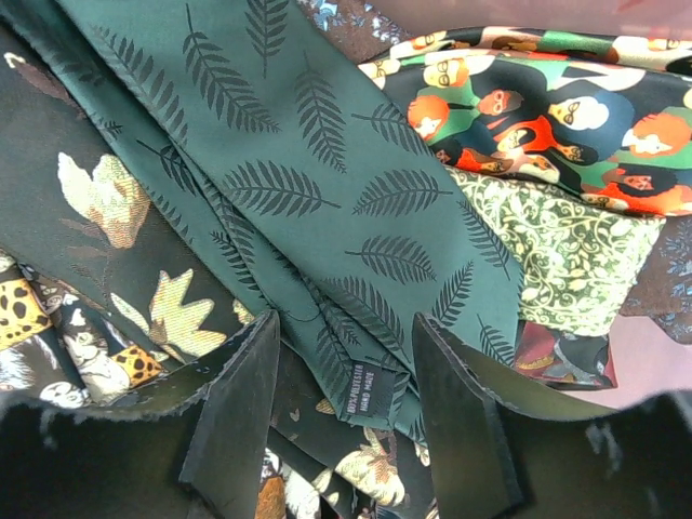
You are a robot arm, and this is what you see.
point (x=486, y=143) distance to camera: 18 centimetres
point (x=447, y=22) distance to camera: 17 centimetres
point (x=508, y=129) distance to camera: 17 centimetres
point (x=55, y=93) distance to camera: 10 centimetres
point (x=325, y=20) distance to camera: 16 centimetres
point (x=442, y=456) distance to camera: 10 centimetres
point (x=521, y=367) distance from lens: 22 centimetres
straight-line distance point (x=325, y=20) to point (x=508, y=129): 8 centimetres
